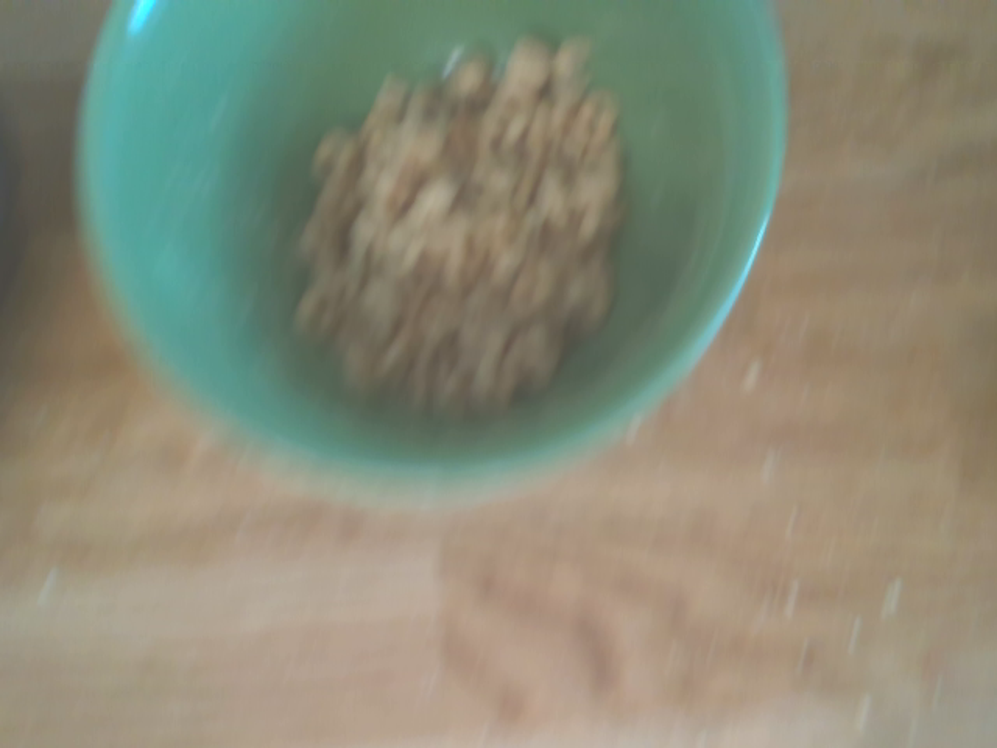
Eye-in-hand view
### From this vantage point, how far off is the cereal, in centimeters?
about 25.0 centimeters

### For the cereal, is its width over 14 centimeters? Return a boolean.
false

